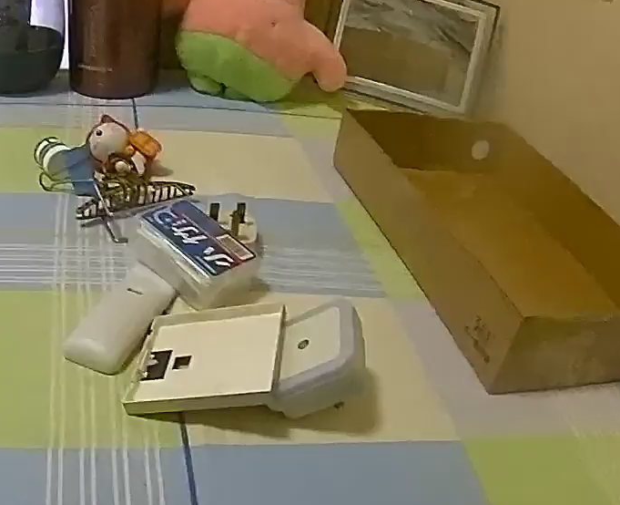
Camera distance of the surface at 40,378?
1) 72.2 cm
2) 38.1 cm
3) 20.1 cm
2
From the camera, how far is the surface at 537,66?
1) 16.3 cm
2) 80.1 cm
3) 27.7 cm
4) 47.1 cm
2
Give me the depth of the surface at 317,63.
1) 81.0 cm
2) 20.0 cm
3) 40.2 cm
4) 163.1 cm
1
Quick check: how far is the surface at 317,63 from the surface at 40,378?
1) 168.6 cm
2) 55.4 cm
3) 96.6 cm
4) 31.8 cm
2
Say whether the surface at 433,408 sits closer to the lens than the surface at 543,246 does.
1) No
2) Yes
2
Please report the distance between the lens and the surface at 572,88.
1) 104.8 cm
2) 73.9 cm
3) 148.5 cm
2
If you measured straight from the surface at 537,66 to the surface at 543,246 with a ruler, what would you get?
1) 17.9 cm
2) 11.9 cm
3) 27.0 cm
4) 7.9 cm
3
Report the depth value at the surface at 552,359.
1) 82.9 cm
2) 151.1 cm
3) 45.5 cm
3
